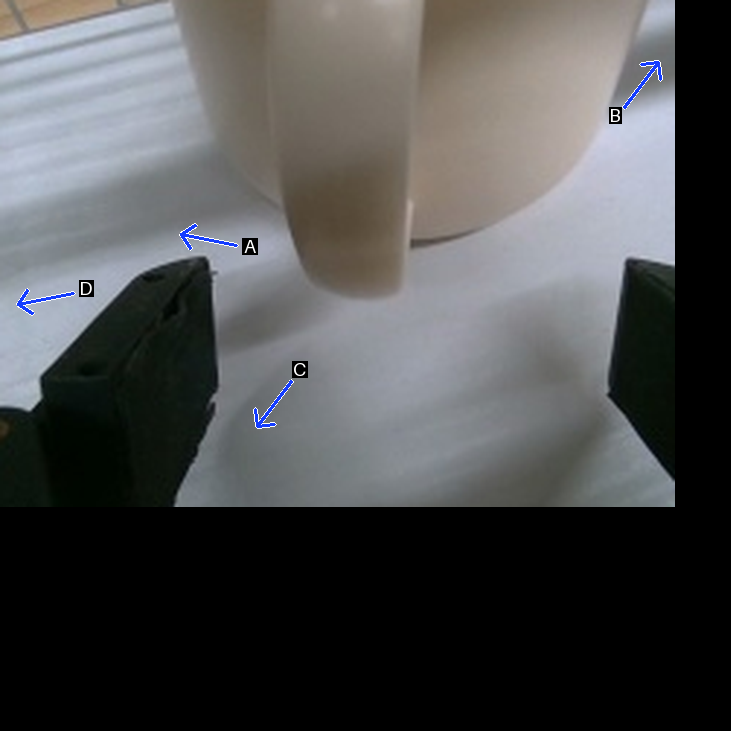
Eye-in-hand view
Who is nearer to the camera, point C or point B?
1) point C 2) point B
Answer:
1) point C
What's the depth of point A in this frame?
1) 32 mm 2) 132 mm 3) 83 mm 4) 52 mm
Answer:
2) 132 mm
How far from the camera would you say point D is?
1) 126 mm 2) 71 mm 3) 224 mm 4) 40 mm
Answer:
1) 126 mm
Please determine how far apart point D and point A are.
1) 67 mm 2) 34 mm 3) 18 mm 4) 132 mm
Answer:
2) 34 mm
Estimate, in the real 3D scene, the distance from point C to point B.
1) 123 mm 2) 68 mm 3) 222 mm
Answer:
1) 123 mm
